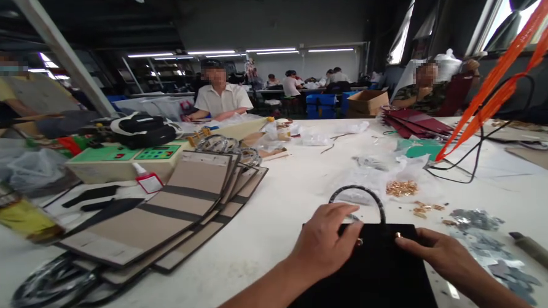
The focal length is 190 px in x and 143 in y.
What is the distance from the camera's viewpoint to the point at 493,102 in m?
0.386

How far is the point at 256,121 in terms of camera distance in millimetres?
917

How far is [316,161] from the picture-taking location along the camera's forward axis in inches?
34.76

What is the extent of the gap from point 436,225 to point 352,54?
682.1 cm

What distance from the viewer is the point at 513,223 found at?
1.325 feet

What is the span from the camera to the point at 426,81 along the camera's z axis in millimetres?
1572

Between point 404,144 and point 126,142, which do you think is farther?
point 126,142

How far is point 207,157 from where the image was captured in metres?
0.711

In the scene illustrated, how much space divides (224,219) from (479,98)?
0.826 metres

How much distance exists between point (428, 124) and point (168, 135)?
4.713 feet

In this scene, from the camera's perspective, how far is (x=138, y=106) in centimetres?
516.3

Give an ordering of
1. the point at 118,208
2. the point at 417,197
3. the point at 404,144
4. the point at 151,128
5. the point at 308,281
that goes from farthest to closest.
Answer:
the point at 151,128 → the point at 404,144 → the point at 118,208 → the point at 417,197 → the point at 308,281

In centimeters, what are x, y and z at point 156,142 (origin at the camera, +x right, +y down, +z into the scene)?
(-46.3, -6.4, 89.5)

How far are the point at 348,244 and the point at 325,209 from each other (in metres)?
0.074

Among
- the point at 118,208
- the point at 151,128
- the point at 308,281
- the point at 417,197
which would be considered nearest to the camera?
the point at 308,281

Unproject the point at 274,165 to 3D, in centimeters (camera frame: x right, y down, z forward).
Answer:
(0.9, 7.2, 87.9)

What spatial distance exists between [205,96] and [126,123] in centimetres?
148.2

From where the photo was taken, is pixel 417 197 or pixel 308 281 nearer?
pixel 308 281

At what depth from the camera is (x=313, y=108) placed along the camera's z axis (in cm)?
364.4

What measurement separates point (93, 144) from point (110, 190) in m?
0.305

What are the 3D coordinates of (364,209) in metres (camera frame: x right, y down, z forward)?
(0.272, 0.221, 0.536)

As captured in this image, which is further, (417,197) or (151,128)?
(151,128)

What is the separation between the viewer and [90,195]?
0.812 meters
